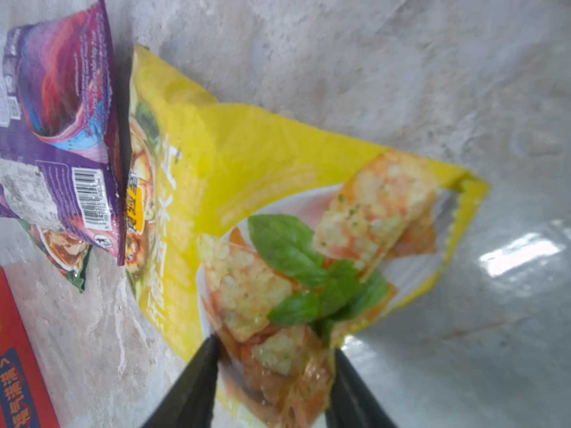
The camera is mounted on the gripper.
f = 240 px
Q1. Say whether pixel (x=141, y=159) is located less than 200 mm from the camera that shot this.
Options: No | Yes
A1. Yes

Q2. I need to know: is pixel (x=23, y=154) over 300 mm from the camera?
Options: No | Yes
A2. No

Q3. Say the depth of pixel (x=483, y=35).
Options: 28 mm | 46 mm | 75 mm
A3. 75 mm

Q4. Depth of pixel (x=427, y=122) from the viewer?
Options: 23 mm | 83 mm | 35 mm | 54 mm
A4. 83 mm

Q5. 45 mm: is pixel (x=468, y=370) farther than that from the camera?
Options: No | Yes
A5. Yes

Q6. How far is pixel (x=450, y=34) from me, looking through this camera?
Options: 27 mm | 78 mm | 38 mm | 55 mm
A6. 78 mm

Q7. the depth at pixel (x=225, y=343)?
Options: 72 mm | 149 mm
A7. 72 mm

